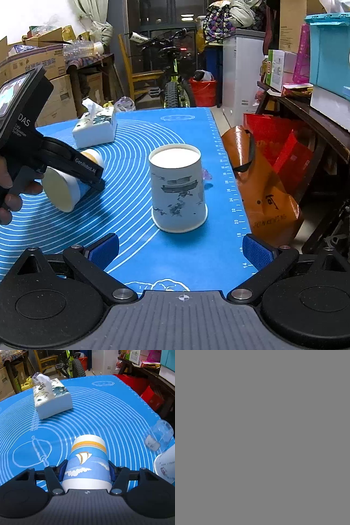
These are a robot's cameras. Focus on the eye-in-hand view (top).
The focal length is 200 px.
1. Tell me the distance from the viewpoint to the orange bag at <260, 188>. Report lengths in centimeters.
59.7 cm
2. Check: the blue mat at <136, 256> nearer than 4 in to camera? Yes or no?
no
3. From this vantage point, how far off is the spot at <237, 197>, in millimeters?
257 mm
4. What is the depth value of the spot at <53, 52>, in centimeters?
94.4 cm
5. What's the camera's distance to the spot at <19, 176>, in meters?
0.183 m
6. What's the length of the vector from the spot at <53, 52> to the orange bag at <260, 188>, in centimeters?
139.6 cm
